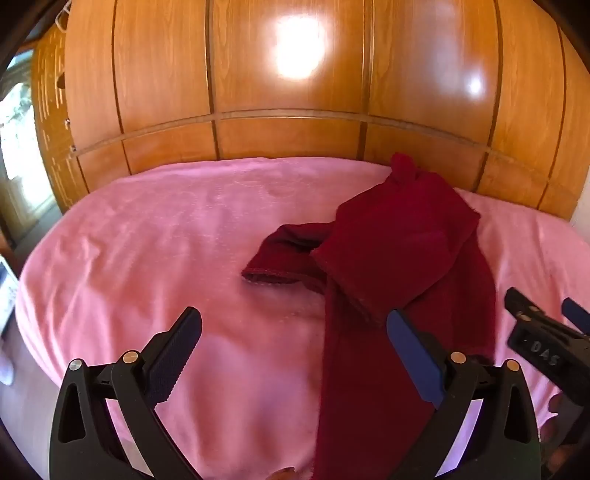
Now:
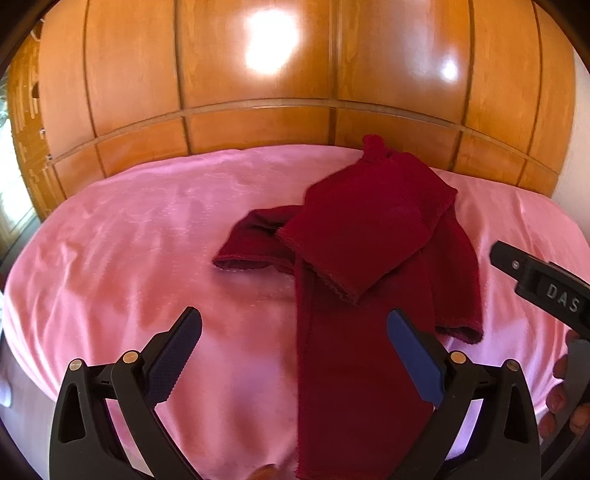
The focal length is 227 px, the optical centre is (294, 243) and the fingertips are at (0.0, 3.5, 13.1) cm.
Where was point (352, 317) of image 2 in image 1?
[377, 340]
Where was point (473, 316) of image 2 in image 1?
[487, 344]
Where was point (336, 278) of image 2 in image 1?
[363, 300]
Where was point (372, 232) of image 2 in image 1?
[402, 258]
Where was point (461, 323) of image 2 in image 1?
[475, 351]
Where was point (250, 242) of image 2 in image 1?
[280, 256]
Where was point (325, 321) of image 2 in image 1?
[351, 342]
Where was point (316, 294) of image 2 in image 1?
[344, 315]
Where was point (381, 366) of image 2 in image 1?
[399, 386]
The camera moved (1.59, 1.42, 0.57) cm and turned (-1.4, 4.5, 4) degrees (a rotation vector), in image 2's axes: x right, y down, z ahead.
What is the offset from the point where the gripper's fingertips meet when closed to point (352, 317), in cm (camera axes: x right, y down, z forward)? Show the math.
Same point in image 1: (377, 340)
Lens distortion: too large to triangulate
Estimated depth: about 17.8 cm
Right of the camera: about 4.8 cm
Down from the camera: about 6.2 cm
Offset = (right, down, depth) - fingertips = (4.8, 6.2, 17.8) - (0.0, 3.5, 13.1) = (4.8, 2.7, 4.7) cm
If I closed now, would that point be between the fingertips? no
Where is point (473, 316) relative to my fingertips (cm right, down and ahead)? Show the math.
Same point in image 1: (487, 344)
Lens distortion: too large to triangulate
Estimated depth: about 14.5 cm
Right of the camera: about 15.7 cm
Down from the camera: about 6.4 cm
Offset = (right, down, depth) - fingertips = (15.7, 6.4, 14.5) - (0.0, 3.5, 13.1) = (15.7, 2.9, 1.4) cm
If I closed now, would that point be between the fingertips? no
